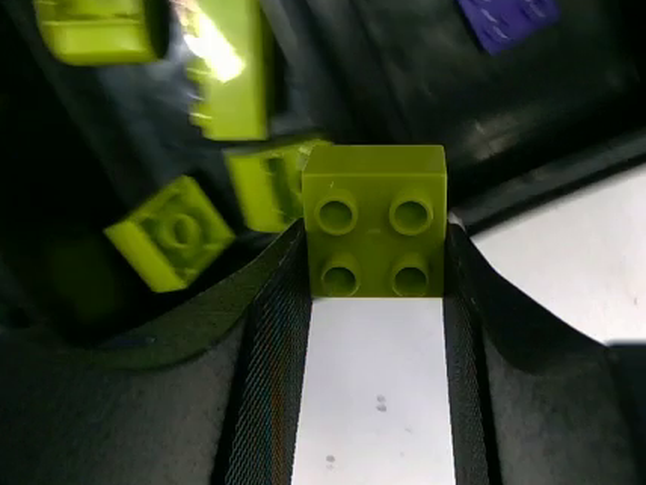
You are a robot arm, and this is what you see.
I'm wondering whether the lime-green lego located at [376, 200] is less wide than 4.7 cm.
Yep.
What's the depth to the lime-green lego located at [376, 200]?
13.8 cm.
